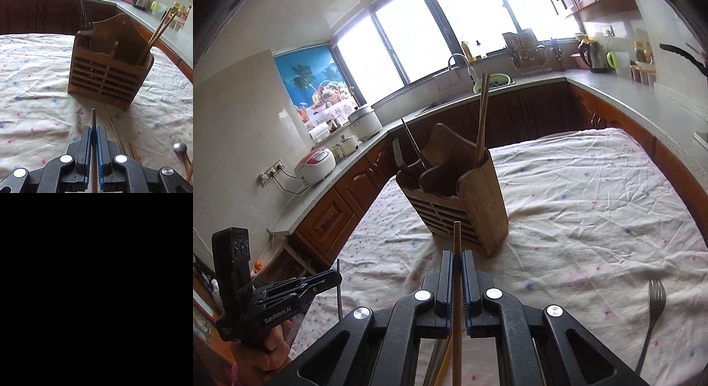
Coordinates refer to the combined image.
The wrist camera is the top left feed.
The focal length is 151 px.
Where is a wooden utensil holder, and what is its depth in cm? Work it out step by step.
Pixel: (109, 73)
Edges: (73, 46), (150, 69)
Size in the image = √((150 - 73)² + (69 - 46)²) = 80 px
True size ≈ 14.5 cm
Depth = focal length × true size / size in the image = 151 × 14.5 / 80 = 27.4 cm
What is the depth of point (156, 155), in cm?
26.0
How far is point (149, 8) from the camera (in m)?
1.405
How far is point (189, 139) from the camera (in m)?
0.305
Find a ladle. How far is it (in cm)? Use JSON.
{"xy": [181, 148], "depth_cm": 27.1}
